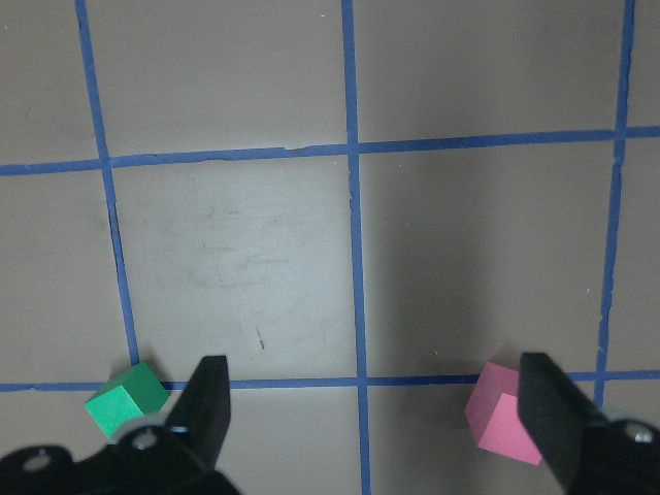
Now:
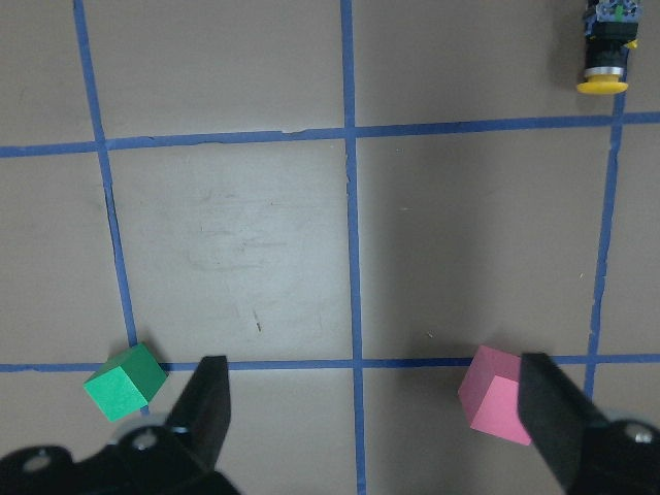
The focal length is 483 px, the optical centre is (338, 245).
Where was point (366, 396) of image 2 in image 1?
[371, 415]
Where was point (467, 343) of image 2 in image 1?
[473, 360]
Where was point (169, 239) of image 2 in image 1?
[172, 256]
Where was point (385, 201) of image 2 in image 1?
[388, 217]
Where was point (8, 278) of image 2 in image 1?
[10, 297]
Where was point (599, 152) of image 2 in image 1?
[603, 166]
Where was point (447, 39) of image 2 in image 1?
[448, 56]
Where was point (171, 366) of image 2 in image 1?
[173, 385]
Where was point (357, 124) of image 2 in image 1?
[360, 140]
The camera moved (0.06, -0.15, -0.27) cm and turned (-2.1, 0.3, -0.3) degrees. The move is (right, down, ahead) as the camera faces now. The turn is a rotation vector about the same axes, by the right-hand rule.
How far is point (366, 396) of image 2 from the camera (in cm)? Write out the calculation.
Same point in image 1: (371, 415)
Lens distortion: small
With the camera's turn undone = (371, 415) rotated by (2.1, -0.3, 0.3) degrees = (367, 395)
Disparity in x = 367 - 366 = 1 px, too small to triangulate
Depth by eye: about 51.4 cm
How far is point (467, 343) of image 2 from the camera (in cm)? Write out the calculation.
Same point in image 1: (473, 360)
Lens distortion: small
With the camera's turn undone = (473, 360) rotated by (2.1, -0.3, 0.3) degrees = (469, 342)
Disparity in x = 469 - 467 = 2 px, too small to triangulate
Depth by eye: about 49.3 cm
